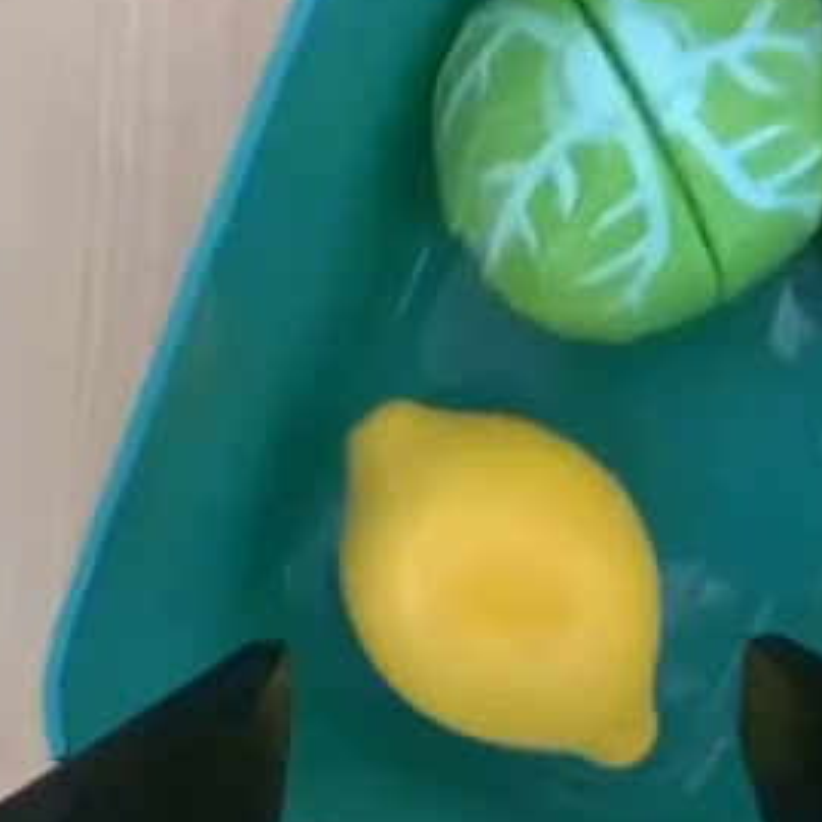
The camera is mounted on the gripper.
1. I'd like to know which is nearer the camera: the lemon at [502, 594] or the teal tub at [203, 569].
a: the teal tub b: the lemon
b: the lemon
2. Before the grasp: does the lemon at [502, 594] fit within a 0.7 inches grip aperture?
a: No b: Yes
a: No
